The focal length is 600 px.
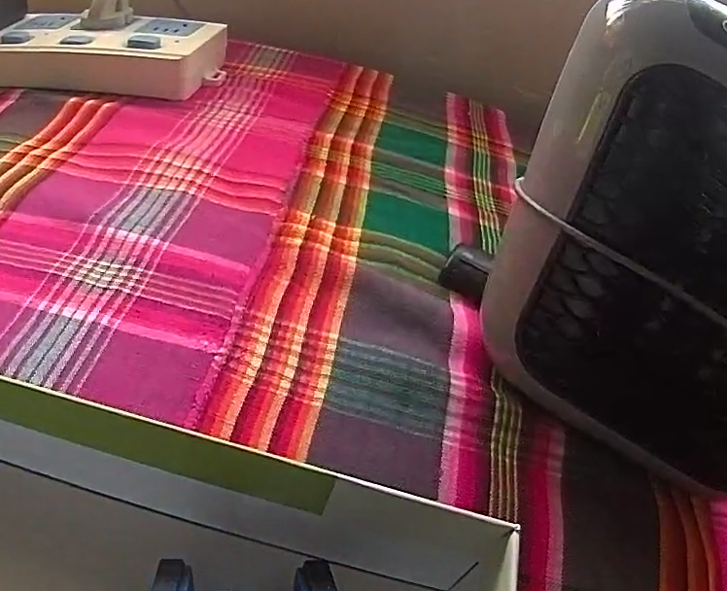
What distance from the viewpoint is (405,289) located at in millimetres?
213

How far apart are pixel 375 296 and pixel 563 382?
70mm

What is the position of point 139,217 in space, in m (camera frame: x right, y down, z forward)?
(-0.081, -0.031, 0.212)

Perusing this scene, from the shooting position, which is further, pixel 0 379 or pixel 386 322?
pixel 386 322

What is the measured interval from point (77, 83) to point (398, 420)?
0.26 meters

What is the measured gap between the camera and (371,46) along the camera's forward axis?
0.42 meters

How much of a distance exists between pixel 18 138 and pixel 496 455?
248 mm

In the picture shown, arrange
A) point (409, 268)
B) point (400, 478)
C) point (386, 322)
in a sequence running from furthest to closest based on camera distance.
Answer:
1. point (409, 268)
2. point (386, 322)
3. point (400, 478)

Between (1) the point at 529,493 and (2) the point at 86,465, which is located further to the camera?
(1) the point at 529,493

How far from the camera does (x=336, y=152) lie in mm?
285

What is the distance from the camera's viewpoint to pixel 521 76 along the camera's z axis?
0.41 m

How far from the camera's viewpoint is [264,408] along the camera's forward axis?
16.1cm

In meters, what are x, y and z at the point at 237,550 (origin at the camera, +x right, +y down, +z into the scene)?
(-0.028, 0.057, 0.124)

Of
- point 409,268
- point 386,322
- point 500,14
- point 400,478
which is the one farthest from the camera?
point 500,14

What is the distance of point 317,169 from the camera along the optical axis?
26.9 centimetres

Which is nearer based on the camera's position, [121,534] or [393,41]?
[121,534]

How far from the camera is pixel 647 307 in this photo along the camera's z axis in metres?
0.15

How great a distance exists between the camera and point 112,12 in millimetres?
307

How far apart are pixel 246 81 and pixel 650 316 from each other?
268mm

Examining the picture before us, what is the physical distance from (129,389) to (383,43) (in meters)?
0.35

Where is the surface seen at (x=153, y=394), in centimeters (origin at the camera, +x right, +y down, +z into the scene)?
(-5.7, 2.6, 15.4)

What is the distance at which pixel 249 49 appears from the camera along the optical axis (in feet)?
1.25

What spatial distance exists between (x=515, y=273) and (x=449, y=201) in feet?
0.38
